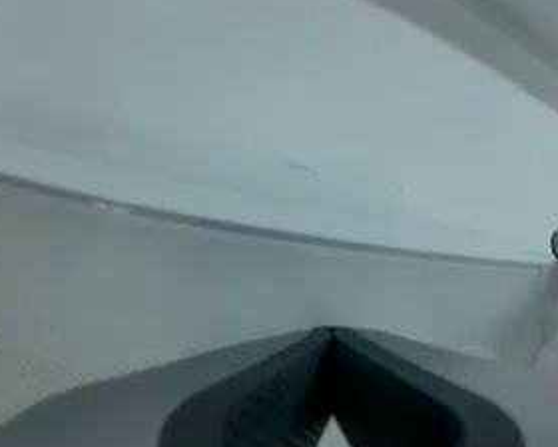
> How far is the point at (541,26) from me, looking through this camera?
The camera is 41.6 centimeters from the point at (541,26).
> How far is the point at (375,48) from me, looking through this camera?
The camera is 40.0 centimeters from the point at (375,48).
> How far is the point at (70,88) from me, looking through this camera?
The camera is 33.6 centimeters from the point at (70,88).
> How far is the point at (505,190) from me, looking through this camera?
The camera is 51.6 centimeters from the point at (505,190).
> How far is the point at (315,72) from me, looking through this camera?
The camera is 39.2 centimeters from the point at (315,72).
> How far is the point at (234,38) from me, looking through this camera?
The camera is 36.1 centimeters from the point at (234,38).
